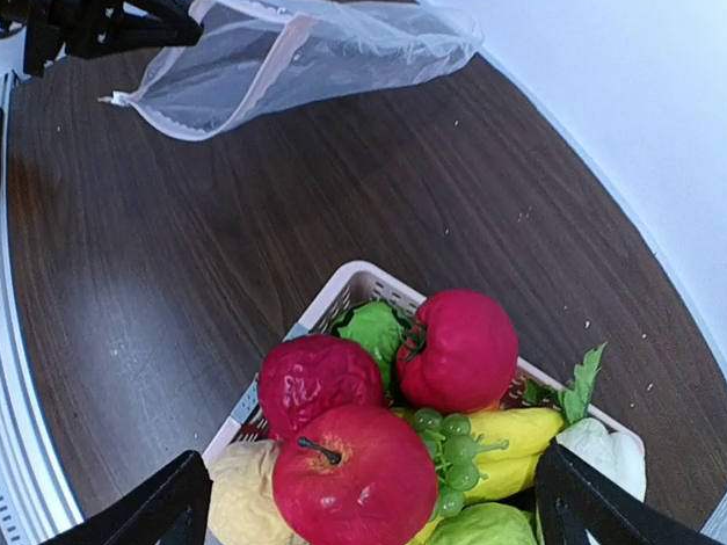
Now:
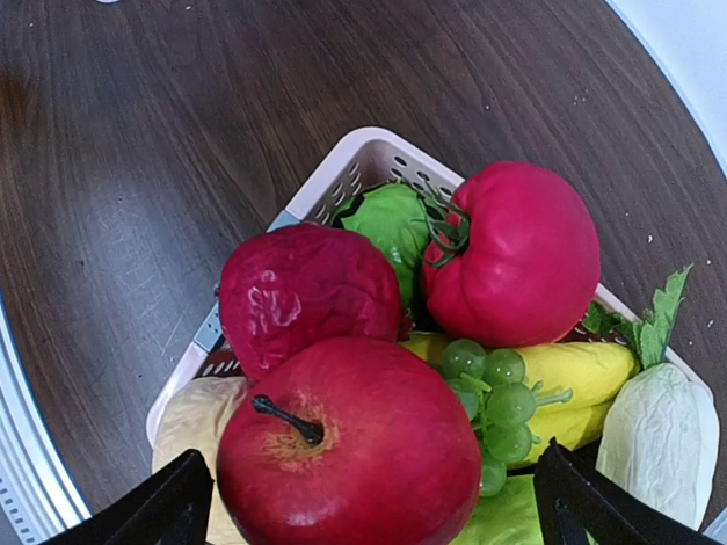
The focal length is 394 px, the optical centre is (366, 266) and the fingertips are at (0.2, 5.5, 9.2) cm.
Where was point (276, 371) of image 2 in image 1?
[308, 425]
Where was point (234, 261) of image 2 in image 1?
[272, 359]
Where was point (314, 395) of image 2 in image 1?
[335, 435]
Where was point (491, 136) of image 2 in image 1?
[449, 255]
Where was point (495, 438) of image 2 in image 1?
[453, 475]
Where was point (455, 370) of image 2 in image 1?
[421, 427]
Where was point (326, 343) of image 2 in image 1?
[338, 408]
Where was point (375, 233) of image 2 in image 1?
[362, 338]
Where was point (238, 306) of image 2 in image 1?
[277, 388]
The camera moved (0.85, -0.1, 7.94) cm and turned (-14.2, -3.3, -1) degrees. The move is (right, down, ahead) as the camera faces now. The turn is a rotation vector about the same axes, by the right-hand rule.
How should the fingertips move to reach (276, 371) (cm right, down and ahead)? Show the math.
Match in image 1: (308, 425)
Lens distortion: small
Without the rotation = (308, 425) rotated by (14.2, 3.3, 1) degrees = (332, 318)
Shift in x = 332 - 276 = 56 px
Pixels from centre = 332 - 366 = -34 px
Depth = (focal length * move right - pixels from centre * move ahead) / shift = (394 * 0.85 - (-34) * 7.94) / 56 = (334.9 - (-269.96)) / 56 = 604.86 / 56 = 10.8 cm
Right of the camera ≈ -2.6 cm
Down from the camera ≈ 3.0 cm
Offset = (right, down, depth) - fingertips = (-2.6, 3.0, 10.8) - (0.2, 5.5, 9.2) = (-2.8, -2.5, 1.6) cm
Between the fingers? no
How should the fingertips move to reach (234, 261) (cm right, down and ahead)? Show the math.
Match in image 1: (272, 359)
Lens distortion: small
Without the rotation = (272, 359) rotated by (14.2, 3.3, 1) degrees = (297, 258)
Shift in x = 297 - 234 = 63 px
Pixels from centre = 297 - 366 = -69 px
Depth = (focal length * move right - pixels from centre * move ahead) / shift = (394 * 0.85 - (-69) * 7.94) / 63 = (334.9 - (-547.86)) / 63 = 882.76 / 63 = 14.0 cm
Right of the camera ≈ -4.9 cm
Down from the camera ≈ -0.2 cm
Offset = (right, down, depth) - fingertips = (-4.9, -0.2, 14.0) - (0.2, 5.5, 9.2) = (-5.1, -5.7, 4.8) cm
Between the fingers? no
